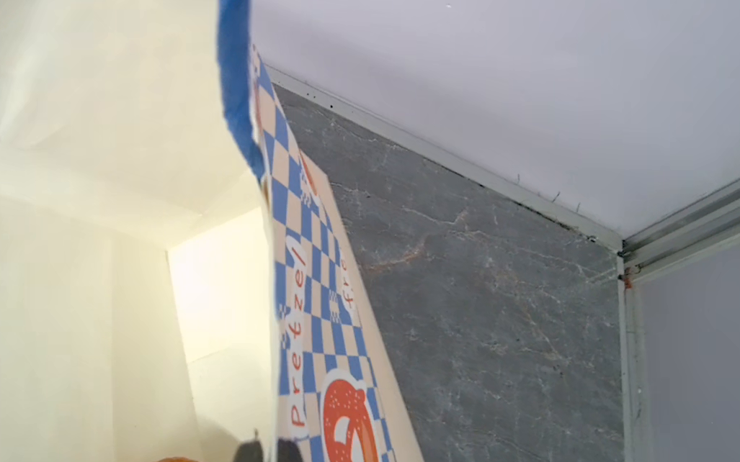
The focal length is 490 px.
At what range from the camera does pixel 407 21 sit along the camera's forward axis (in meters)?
0.480

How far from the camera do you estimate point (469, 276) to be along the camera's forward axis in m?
0.514

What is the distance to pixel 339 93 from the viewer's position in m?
0.560

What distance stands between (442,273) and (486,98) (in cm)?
17.8

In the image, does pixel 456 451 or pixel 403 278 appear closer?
pixel 456 451

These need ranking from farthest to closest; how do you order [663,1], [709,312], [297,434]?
[709,312] → [663,1] → [297,434]

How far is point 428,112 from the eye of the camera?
56.4cm

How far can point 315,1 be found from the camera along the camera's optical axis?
18.76 inches

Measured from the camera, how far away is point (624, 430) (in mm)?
513

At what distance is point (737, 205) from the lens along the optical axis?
0.552m

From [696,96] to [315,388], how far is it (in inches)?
19.73

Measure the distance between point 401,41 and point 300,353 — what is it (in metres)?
0.436

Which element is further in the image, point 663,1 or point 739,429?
point 739,429

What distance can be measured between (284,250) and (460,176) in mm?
461

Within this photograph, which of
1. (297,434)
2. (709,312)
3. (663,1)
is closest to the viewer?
(297,434)

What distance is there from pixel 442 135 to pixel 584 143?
0.139 m

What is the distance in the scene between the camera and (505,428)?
18.20 inches

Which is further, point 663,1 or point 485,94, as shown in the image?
point 485,94

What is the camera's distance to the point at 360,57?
51.9cm

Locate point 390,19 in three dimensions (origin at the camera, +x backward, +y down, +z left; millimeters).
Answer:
(-481, -196, -18)

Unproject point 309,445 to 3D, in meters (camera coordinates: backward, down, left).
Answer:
(-0.108, 0.043, 0.014)

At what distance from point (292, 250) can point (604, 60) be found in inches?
17.56

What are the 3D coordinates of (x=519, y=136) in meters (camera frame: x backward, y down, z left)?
(-0.567, -0.098, -0.153)
